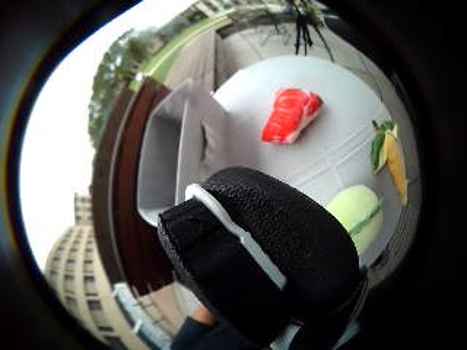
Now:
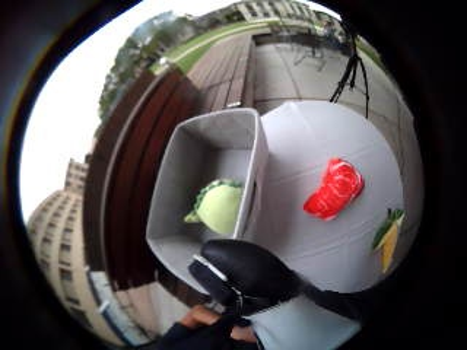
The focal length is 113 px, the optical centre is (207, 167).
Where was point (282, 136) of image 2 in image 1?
[235, 96]
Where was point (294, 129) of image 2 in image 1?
[244, 87]
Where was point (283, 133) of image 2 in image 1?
[236, 94]
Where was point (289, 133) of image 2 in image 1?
[241, 92]
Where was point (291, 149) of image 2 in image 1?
[244, 102]
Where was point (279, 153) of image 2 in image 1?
[235, 110]
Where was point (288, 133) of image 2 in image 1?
[240, 93]
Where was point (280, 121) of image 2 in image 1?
[233, 87]
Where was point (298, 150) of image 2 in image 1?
[250, 101]
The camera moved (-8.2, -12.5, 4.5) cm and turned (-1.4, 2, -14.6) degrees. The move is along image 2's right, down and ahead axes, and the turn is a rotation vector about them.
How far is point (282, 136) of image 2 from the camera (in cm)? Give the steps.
In image 1: (235, 96)
Lens distortion: too large to triangulate
Depth ≈ 29.5 cm
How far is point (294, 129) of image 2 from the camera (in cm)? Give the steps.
In image 1: (244, 87)
Lens distortion: too large to triangulate
Depth ≈ 28.2 cm
